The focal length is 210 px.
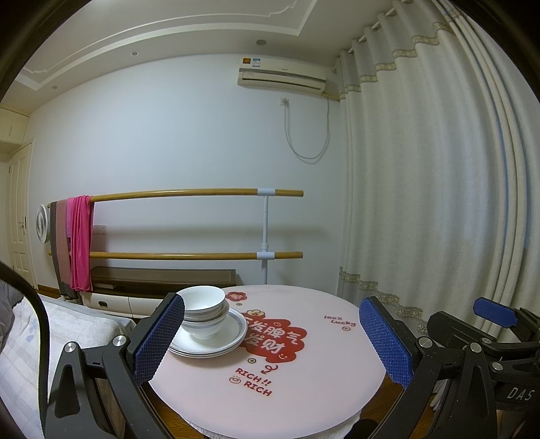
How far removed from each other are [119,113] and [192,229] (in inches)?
53.38

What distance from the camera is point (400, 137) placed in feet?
3.151

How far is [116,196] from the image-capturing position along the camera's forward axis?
118.1cm

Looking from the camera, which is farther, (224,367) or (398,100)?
(398,100)

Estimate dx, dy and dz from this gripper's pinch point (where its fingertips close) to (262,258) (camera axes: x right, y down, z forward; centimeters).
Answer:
(-6.9, 15.6, 129.1)

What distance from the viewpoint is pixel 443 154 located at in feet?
2.212

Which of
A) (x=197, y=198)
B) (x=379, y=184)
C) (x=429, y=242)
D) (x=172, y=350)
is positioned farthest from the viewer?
(x=197, y=198)

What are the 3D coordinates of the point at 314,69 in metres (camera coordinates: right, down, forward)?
(0.369, -1.434, 1.414)

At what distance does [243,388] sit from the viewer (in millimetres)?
305

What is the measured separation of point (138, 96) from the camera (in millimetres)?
1323

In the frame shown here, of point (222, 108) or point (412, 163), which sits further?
point (222, 108)

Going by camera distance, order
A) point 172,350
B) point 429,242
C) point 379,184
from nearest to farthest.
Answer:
point 172,350
point 429,242
point 379,184

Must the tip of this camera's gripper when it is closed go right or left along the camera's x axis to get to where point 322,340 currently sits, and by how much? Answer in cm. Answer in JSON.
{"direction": "right", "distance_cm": 12.3}

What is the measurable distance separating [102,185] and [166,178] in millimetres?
682

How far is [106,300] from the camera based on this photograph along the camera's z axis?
3.825 ft

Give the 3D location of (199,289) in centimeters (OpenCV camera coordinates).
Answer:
(-17.6, 14.2, 46.6)

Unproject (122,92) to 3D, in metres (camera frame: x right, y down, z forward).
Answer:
(-1.452, -1.337, 1.267)

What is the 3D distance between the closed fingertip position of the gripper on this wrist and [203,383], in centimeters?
33.8

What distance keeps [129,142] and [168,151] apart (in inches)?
16.54

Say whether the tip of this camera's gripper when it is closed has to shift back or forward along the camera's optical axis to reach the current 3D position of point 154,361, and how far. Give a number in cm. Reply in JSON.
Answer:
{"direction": "back", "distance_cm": 6.0}

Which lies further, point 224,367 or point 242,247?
point 242,247

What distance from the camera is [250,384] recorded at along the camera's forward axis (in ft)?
1.037

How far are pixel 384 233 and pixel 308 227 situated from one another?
72.4 centimetres

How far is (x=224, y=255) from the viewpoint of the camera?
1.361 metres

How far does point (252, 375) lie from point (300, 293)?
40.8 cm

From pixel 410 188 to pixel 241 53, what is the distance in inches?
72.32

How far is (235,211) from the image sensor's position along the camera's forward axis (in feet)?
5.410
